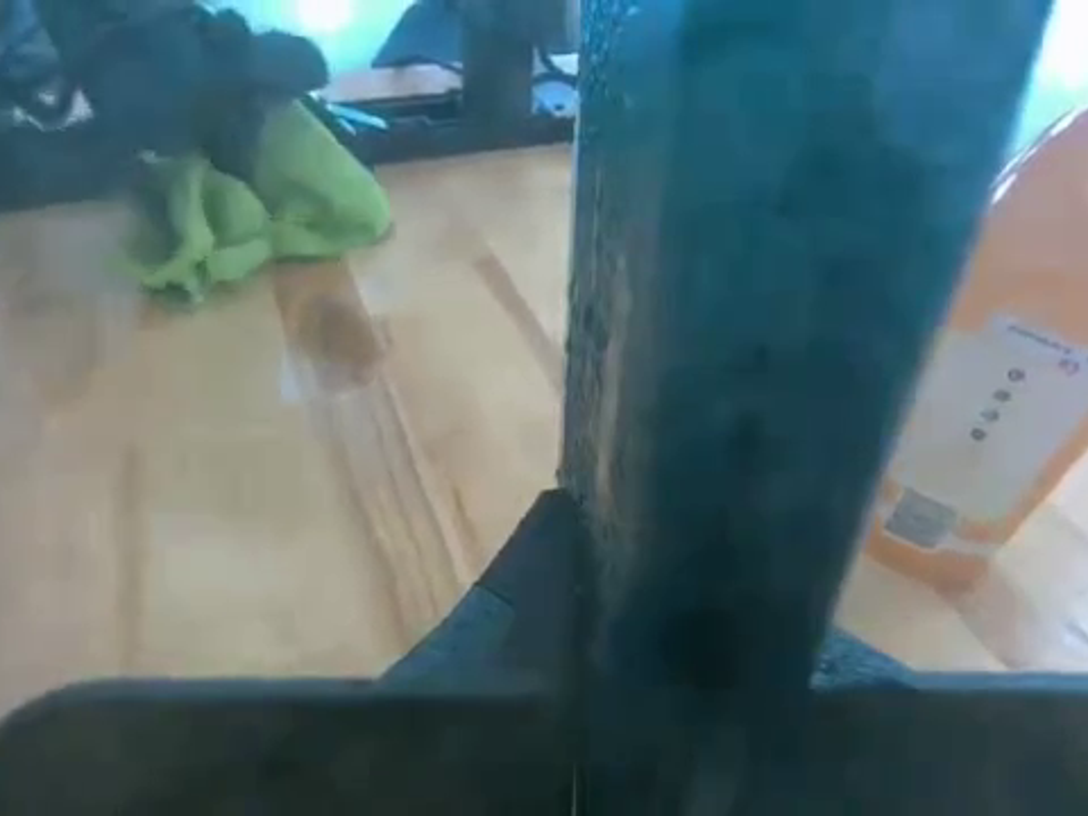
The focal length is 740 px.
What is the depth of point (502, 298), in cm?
45.1
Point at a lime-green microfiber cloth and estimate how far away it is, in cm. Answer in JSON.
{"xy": [218, 225], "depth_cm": 43.8}
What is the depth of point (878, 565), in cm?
32.9
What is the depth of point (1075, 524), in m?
0.357
